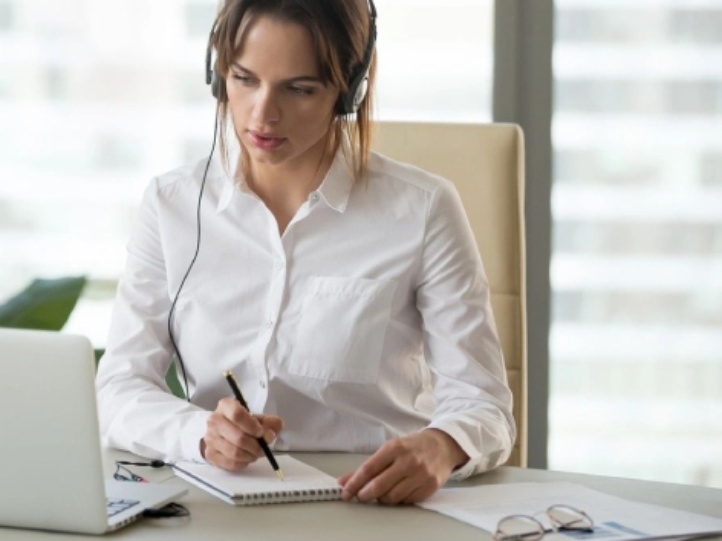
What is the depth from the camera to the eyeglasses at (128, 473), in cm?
400.1
